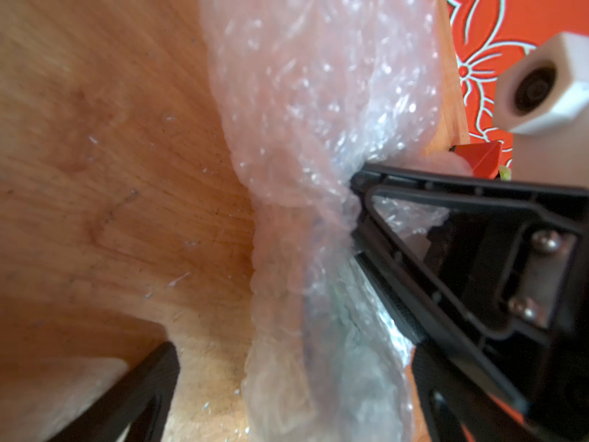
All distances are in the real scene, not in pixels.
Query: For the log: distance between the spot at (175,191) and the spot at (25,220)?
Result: They're about 4.1cm apart.
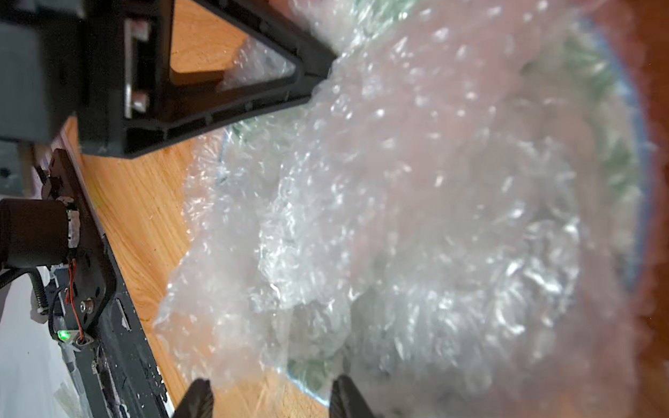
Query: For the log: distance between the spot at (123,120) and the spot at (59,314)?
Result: They're about 34.2cm apart.
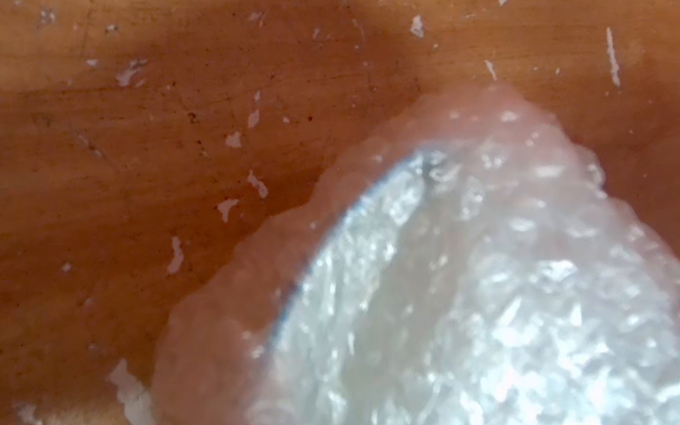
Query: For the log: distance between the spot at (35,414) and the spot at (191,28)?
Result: They're about 9.2cm apart.
